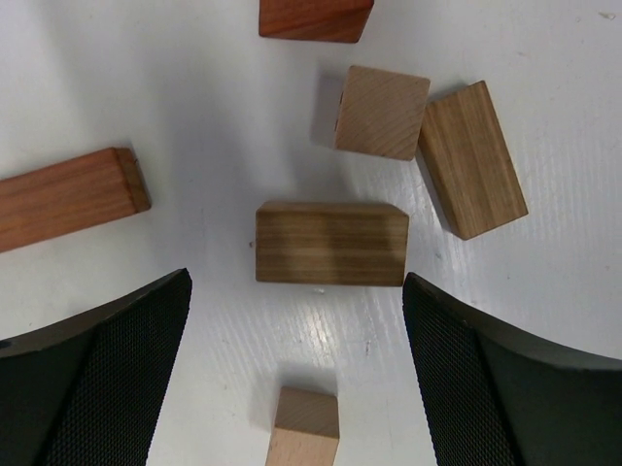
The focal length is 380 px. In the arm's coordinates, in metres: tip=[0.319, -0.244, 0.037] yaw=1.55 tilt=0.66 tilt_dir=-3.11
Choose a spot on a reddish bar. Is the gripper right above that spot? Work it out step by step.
Reddish bar: at (68, 196)
Going straight down, the gripper lands at: (294, 279)
Gap right in the image ≈ -0.097 m
Gap up in the image ≈ 0.030 m
Image right, in the arm's axes = (cos(yaw), sin(yaw)) = (cos(1.55), sin(1.55)) = (0.021, 1.000)
Image up, in the arm's axes = (-sin(yaw), cos(yaw)) = (-1.000, 0.021)
Move = gap right · image right + gap up · image up = -0.097 · (0.021, 1.000) + 0.030 · (-1.000, 0.021) = (-0.032, -0.096) m
Target = tip + move = (0.319, -0.244) + (-0.032, -0.096) = (0.287, -0.340) m
Distance to move = √((-0.032)² + (-0.096)²) = 0.101 m
Lined up (within 0.02 m)? 0.101 ≥ 0.02, so no
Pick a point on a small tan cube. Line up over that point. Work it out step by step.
Small tan cube: at (304, 427)
Going straight down, the gripper lands at: (294, 279)
Gap right in the image ≈ 0.004 m
Gap up in the image ≈ -0.072 m
Image right, in the arm's axes = (cos(yaw), sin(yaw)) = (cos(1.55), sin(1.55)) = (0.021, 1.000)
Image up, in the arm's axes = (-sin(yaw), cos(yaw)) = (-1.000, 0.021)
Move = gap right · image right + gap up · image up = 0.004 · (0.021, 1.000) + (-0.072) · (-1.000, 0.021) = (0.072, 0.002) m
Target = tip + move = (0.319, -0.244) + (0.072, 0.002) = (0.391, -0.242) m
Distance to move = √(0.072² + 0.002²) = 0.072 m
Already lined up (within 0.02 m)? 0.072 ≥ 0.02, so no
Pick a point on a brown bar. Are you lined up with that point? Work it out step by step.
Brown bar: at (472, 157)
Going straight down, the gripper lands at: (294, 279)
Gap right in the image ≈ 0.072 m
Gap up in the image ≈ 0.049 m
Image right, in the arm's axes = (cos(yaw), sin(yaw)) = (cos(1.55), sin(1.55)) = (0.021, 1.000)
Image up, in the arm's axes = (-sin(yaw), cos(yaw)) = (-1.000, 0.021)
Move = gap right · image right + gap up · image up = 0.072 · (0.021, 1.000) + 0.049 · (-1.000, 0.021) = (-0.047, 0.073) m
Target = tip + move = (0.319, -0.244) + (-0.047, 0.073) = (0.272, -0.171) m
Distance to move = √((-0.047)² + 0.073²) = 0.087 m
Lined up (within 0.02 m)? 0.087 ≥ 0.02, so no
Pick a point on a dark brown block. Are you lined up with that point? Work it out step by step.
Dark brown block: at (331, 243)
Going straight down, the gripper lands at: (294, 279)
Gap right in the image ≈ 0.015 m
Gap up in the image ≈ 0.015 m
Image right, in the arm's axes = (cos(yaw), sin(yaw)) = (cos(1.55), sin(1.55)) = (0.021, 1.000)
Image up, in the arm's axes = (-sin(yaw), cos(yaw)) = (-1.000, 0.021)
Move = gap right · image right + gap up · image up = 0.015 · (0.021, 1.000) + 0.015 · (-1.000, 0.021) = (-0.015, 0.015) m
Target = tip + move = (0.319, -0.244) + (-0.015, 0.015) = (0.304, -0.229) m
Distance to move = √((-0.015)² + 0.015²) = 0.021 m
Lined up (within 0.02 m)? 0.021 ≥ 0.02, so no
